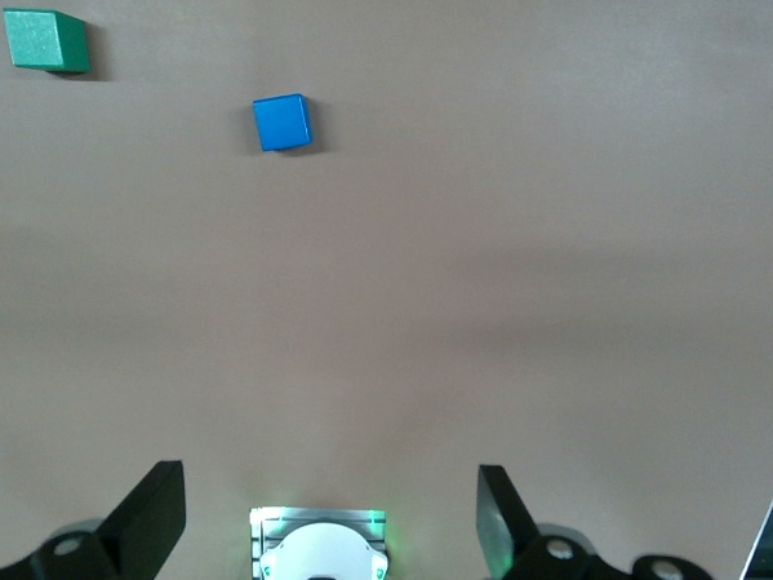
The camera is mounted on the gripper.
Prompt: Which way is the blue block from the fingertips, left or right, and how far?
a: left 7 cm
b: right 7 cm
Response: a: left 7 cm

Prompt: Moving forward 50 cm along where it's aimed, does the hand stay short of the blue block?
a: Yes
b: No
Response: b: No

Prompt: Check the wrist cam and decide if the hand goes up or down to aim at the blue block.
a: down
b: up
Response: b: up

